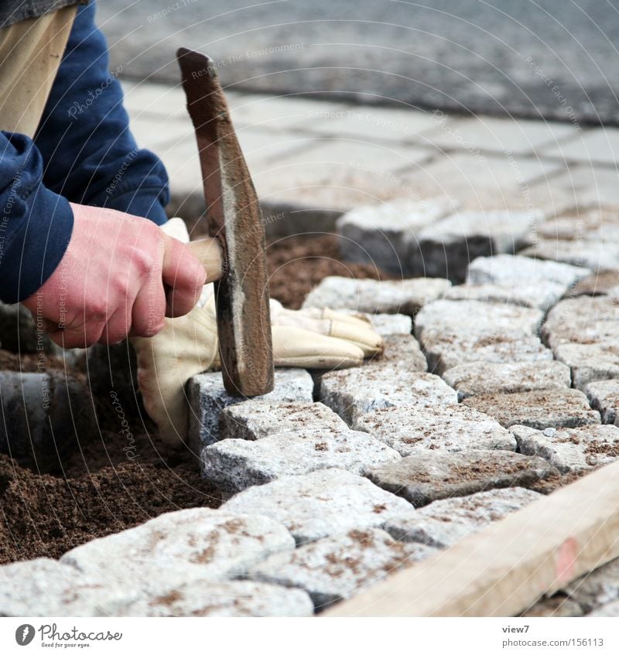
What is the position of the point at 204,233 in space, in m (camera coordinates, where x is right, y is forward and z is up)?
(-0.45, 7.71, 0.40)

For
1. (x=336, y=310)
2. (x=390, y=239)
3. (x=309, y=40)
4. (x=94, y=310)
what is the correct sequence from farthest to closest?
1. (x=309, y=40)
2. (x=390, y=239)
3. (x=336, y=310)
4. (x=94, y=310)

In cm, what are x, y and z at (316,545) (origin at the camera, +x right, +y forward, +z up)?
(1, 299, -36)

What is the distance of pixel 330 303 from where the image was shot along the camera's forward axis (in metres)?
5.75

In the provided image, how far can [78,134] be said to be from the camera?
195 inches

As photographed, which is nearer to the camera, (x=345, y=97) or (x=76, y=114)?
(x=76, y=114)

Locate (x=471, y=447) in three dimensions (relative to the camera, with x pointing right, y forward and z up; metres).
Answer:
(0.35, 3.84, -0.26)

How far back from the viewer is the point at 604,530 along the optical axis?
307 centimetres

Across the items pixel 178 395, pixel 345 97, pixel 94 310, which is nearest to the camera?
pixel 94 310

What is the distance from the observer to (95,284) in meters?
3.64

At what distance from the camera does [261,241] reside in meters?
4.14

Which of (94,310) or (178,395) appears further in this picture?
(178,395)

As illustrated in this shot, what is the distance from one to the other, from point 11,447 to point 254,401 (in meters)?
0.62

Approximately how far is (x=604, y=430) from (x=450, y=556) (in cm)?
123

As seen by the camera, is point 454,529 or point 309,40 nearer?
point 454,529

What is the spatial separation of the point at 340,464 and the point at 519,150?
590cm

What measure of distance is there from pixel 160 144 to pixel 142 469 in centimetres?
567

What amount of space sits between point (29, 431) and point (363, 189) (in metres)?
3.85

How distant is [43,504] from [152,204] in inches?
51.5

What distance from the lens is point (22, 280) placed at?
3602 millimetres

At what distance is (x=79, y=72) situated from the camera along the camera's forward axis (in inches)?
194

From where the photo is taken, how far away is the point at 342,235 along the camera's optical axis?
719cm

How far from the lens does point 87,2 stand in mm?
4492
